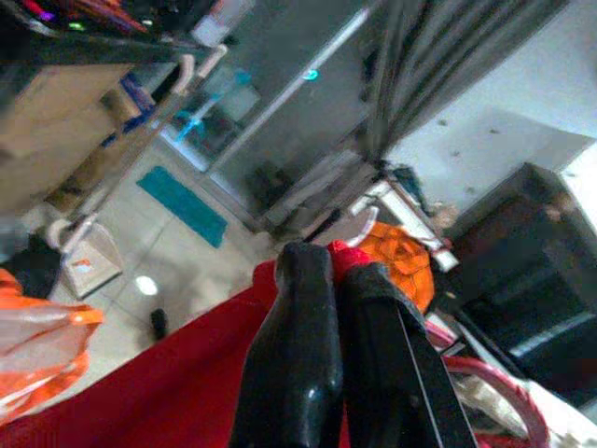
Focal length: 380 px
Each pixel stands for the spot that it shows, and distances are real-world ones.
Can you estimate how far the spot at pixel (362, 351) is from the spot at pixel (357, 261)?
3.0 cm
Estimate the distance that separates the spot at pixel (123, 124) and the spot at pixel (42, 184).
29.2 cm
Length of the straight line joining the spot at pixel (354, 218) and the spot at pixel (222, 17)?
87.1 cm
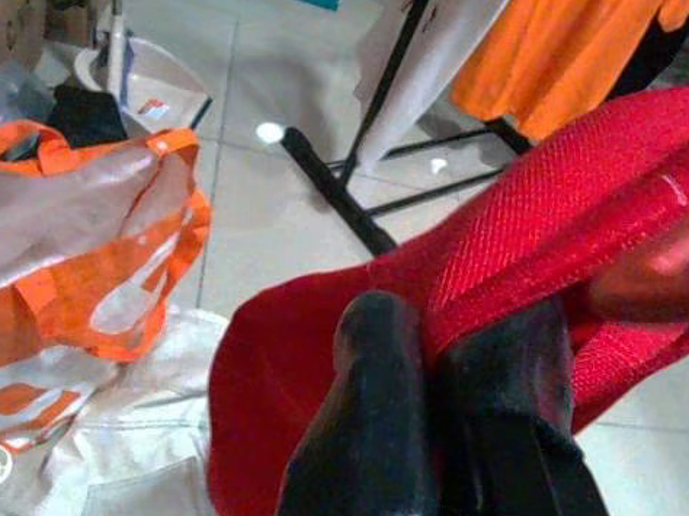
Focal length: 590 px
Can you estimate how far the spot at pixel (195, 140) is from the spot at pixel (497, 71)?
79.6 cm
Estimate the distance that separates the spot at pixel (117, 487) and the spot at pixel (54, 403).
12.2 cm
Length of the straight line joining the spot at pixel (148, 112) and the spot at pixel (560, 442)?
118.0 cm
